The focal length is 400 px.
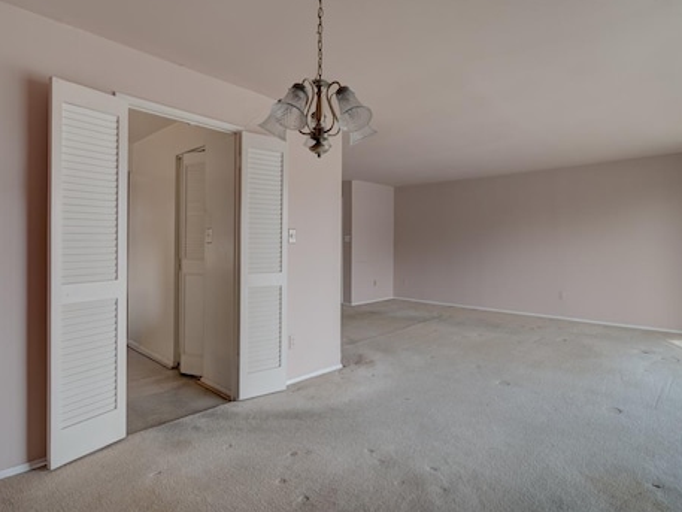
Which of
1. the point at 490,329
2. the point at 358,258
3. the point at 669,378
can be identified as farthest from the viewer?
the point at 358,258

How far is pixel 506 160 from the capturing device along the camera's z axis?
228 inches

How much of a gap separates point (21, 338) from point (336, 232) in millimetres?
2501

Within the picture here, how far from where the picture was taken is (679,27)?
2.15 metres

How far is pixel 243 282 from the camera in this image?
10.7 ft

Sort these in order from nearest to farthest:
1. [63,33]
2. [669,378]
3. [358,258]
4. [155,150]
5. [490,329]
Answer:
[63,33] < [669,378] < [155,150] < [490,329] < [358,258]

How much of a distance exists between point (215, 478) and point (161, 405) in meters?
1.26

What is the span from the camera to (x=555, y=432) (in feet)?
8.71

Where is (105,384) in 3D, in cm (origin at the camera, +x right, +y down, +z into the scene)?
(-143, 78, 259)

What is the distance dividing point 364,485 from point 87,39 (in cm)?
306

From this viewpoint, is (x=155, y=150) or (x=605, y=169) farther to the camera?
(x=605, y=169)

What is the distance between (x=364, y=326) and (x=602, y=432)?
12.1 feet

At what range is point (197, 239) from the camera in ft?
13.3

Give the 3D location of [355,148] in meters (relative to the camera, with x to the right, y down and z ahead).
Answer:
(0.21, -1.42, 5.20)

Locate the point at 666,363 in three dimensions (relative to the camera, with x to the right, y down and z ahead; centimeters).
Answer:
(340, 111, 399)

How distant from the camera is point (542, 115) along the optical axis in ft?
12.3

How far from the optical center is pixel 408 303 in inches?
315

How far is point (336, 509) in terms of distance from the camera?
6.44 feet

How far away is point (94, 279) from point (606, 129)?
492 centimetres

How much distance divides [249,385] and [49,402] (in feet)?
4.39

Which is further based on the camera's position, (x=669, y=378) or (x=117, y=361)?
(x=669, y=378)

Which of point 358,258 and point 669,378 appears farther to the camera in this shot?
point 358,258

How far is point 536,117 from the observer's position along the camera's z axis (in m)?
3.80
